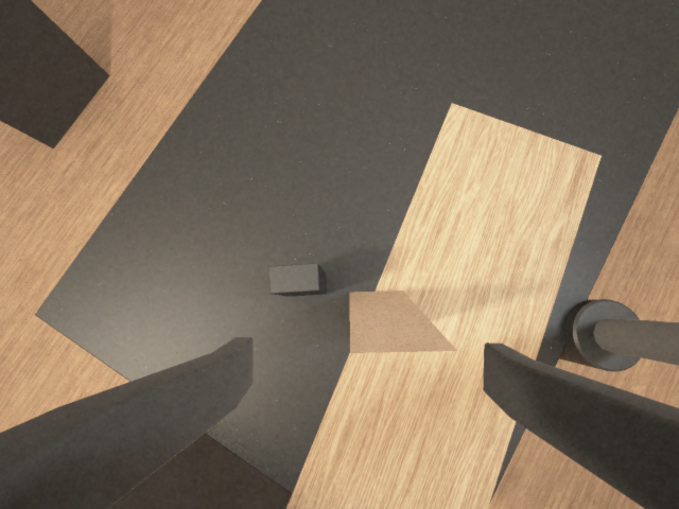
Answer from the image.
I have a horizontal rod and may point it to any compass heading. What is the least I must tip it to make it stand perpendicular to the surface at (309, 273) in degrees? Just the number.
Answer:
90
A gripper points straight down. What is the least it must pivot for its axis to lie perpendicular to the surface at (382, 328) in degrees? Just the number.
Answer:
76
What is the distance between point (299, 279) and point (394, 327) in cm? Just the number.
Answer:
11.4
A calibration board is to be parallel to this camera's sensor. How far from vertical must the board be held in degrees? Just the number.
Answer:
80
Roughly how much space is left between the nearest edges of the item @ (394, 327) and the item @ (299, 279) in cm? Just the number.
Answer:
3.1
